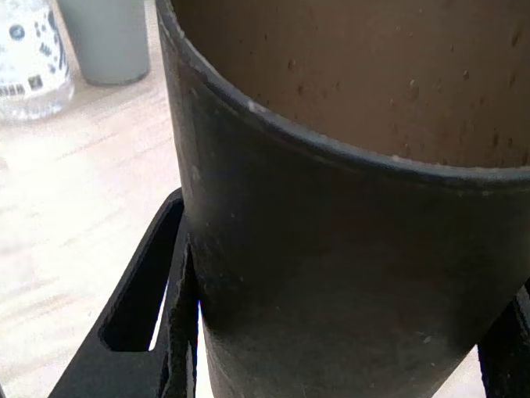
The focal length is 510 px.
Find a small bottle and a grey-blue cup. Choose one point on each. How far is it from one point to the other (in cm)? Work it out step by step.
Small bottle: pixel (4, 41), depth ≈ 37.4 cm
Grey-blue cup: pixel (98, 5), depth ≈ 40.8 cm
Difference in the image plane ≈ 6.9 cm
Depth difference = 40.8 - 37.4 = 3.4 cm
Straight-line distance = √(difference in the image plane² + depth difference²) = √(6.9² + 3.4²) = 7.7 cm
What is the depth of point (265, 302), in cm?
10.6
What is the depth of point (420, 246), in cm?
8.0
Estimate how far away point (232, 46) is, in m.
0.134
